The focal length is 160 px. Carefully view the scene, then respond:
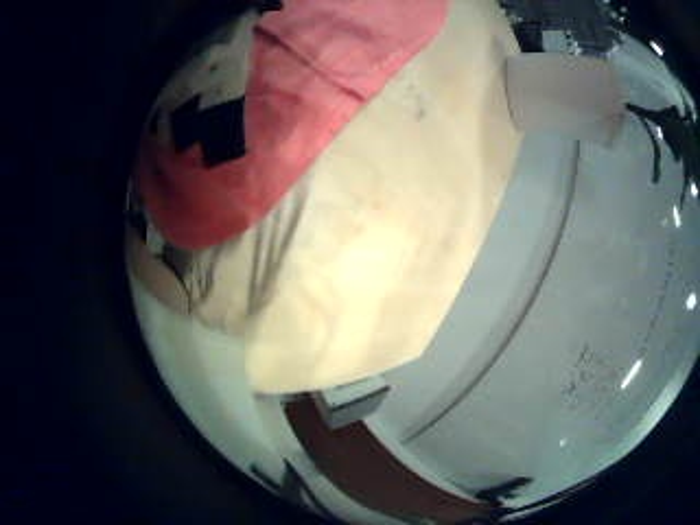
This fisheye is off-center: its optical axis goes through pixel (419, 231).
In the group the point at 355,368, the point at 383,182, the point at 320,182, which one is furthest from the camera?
the point at 355,368

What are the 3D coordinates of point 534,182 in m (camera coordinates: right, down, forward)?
(0.547, -0.231, 0.662)

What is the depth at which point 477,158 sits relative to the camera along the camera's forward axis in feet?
0.69

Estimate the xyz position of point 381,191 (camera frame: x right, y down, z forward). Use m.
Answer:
(-0.031, -0.033, 0.130)

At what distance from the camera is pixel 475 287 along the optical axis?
713 millimetres

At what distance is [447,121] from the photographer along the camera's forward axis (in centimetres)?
15.1

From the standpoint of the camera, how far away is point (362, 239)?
0.13m

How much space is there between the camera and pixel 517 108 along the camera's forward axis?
0.725 ft

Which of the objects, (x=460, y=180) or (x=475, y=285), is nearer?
(x=460, y=180)

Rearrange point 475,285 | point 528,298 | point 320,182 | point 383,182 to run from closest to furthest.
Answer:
point 320,182, point 383,182, point 528,298, point 475,285

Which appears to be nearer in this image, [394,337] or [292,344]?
[292,344]

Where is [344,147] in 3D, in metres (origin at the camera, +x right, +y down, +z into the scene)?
(-0.051, -0.057, 0.098)

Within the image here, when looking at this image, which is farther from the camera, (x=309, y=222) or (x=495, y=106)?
(x=495, y=106)

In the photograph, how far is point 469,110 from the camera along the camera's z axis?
6.57 inches

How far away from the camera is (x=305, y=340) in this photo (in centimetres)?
11.8

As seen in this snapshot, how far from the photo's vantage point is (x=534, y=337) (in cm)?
50.8

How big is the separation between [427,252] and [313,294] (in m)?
0.13

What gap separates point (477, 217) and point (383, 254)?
0.588 feet

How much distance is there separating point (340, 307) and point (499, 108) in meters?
0.35

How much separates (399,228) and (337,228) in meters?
0.06

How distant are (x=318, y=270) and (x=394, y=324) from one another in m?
0.14

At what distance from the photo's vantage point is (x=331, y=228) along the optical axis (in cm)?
11.1

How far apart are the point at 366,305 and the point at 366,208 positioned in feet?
0.34
